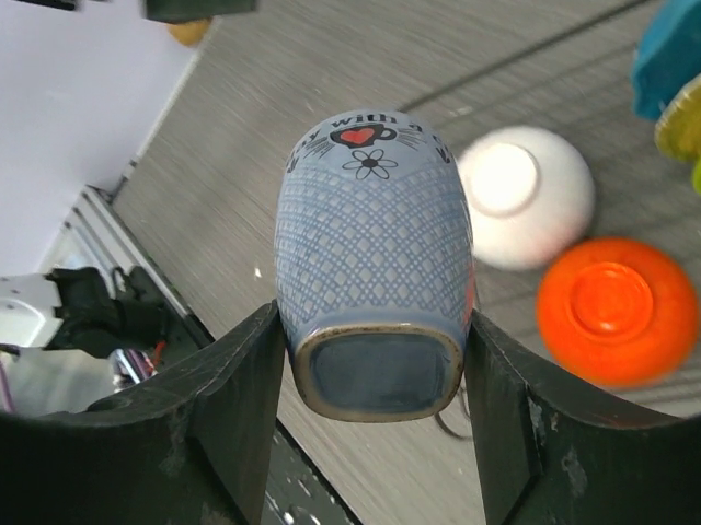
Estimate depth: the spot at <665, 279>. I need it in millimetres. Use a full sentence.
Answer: The distance from the camera to the spot at <665, 279> is 288 mm.
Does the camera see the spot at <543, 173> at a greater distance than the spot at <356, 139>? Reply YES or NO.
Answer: YES.
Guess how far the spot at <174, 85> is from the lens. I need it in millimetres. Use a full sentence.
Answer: The z-distance from the camera to the spot at <174, 85> is 740 mm.
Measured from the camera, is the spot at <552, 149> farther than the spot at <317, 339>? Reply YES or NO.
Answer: YES.
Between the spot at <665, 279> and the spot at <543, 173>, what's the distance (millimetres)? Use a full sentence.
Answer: distance from the spot at <665, 279> to the spot at <543, 173> is roughly 105 mm
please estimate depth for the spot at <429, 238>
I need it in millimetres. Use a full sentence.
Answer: The depth of the spot at <429, 238> is 121 mm.
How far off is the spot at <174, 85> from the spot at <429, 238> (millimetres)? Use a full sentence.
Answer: Taking depth into account, the spot at <429, 238> and the spot at <174, 85> are 732 mm apart.
